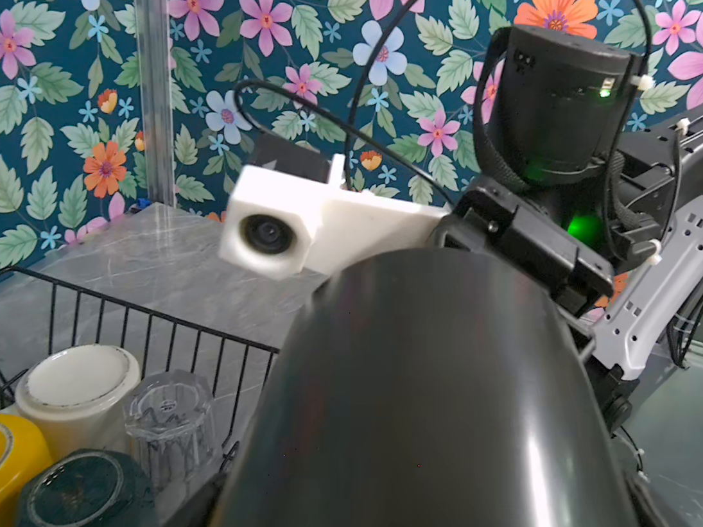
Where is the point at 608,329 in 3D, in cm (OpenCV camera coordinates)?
(27.4, 6.7, 41.8)

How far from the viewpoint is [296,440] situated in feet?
0.236

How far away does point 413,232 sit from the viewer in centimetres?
18.0

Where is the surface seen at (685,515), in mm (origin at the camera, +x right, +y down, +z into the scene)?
(405, 288, 462)

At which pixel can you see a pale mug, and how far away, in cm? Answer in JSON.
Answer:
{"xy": [76, 388], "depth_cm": 40.1}

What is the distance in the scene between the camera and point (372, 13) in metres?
0.659

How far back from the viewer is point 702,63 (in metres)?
0.539

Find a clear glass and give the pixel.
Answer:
[171,422]

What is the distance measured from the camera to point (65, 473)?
313 mm

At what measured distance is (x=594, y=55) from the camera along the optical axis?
0.172 m

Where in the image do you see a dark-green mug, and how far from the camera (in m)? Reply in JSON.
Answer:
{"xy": [80, 508], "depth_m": 0.297}

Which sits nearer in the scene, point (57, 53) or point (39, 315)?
point (39, 315)

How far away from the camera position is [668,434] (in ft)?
1.833

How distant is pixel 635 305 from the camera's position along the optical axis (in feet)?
1.307

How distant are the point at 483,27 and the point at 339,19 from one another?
22.5cm

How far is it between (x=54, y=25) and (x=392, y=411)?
75.7cm

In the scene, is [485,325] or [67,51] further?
[67,51]

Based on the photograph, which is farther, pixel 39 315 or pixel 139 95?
pixel 139 95

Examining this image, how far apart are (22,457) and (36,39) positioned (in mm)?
516

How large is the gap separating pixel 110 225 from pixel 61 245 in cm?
8.6
